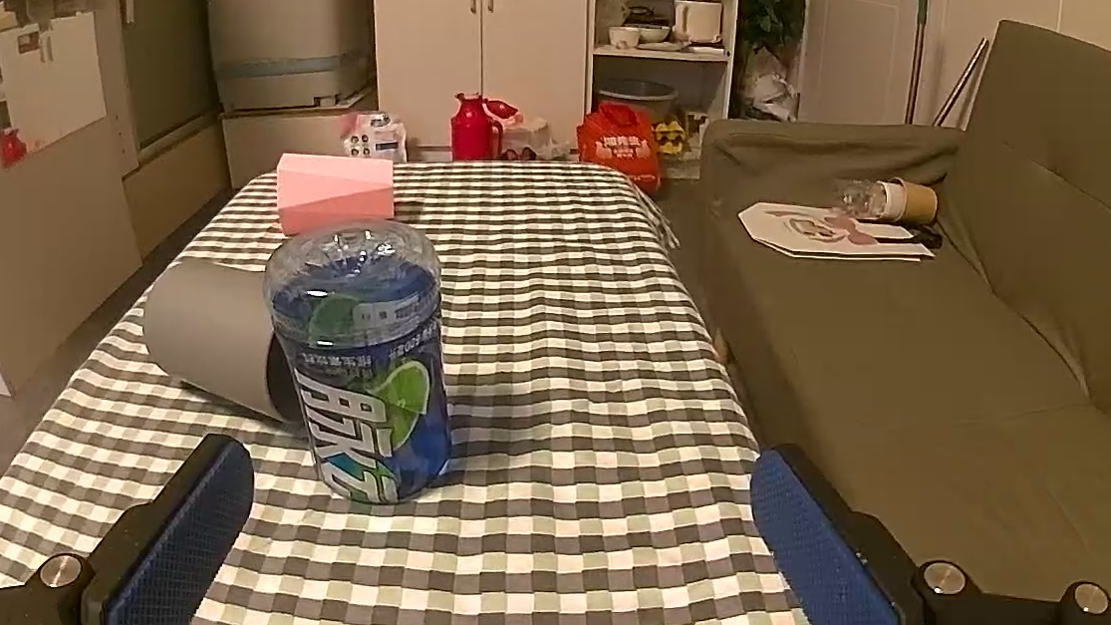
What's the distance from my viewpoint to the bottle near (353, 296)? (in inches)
8.7 inches
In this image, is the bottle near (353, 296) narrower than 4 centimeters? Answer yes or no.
no
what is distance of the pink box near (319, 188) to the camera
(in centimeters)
47.1 centimeters
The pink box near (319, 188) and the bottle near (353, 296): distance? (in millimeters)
277 millimeters
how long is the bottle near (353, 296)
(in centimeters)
11.9 centimeters
